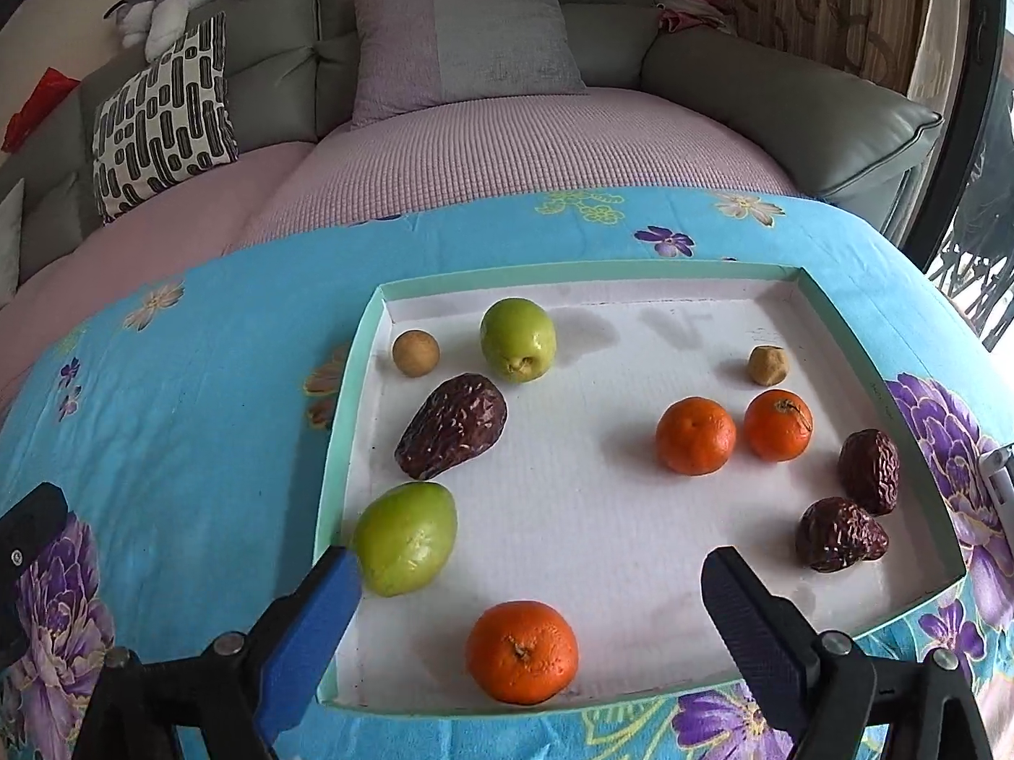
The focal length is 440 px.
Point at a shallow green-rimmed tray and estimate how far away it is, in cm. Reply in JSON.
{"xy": [347, 395], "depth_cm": 20.7}
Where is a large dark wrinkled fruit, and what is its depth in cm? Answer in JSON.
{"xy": [453, 425], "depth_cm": 18.9}
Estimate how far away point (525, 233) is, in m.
0.33
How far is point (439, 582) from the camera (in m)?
0.18
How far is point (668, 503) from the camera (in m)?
0.19
